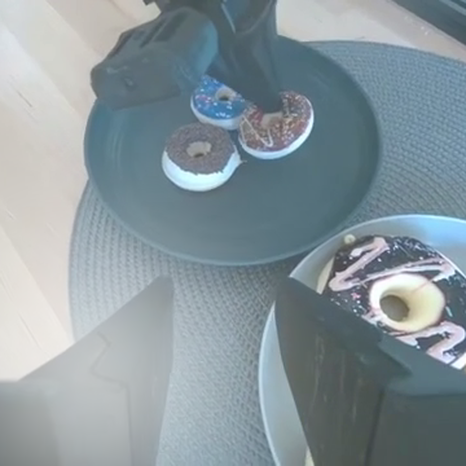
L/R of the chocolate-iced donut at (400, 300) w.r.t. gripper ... right
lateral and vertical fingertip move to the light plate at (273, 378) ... right: 3.3 cm / down: 8.9 cm
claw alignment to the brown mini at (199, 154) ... left: 0.3 cm / up: 0.7 cm
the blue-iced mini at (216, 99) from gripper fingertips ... 22.4 cm
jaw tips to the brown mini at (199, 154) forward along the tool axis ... 18.5 cm
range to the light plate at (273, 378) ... 21.5 cm
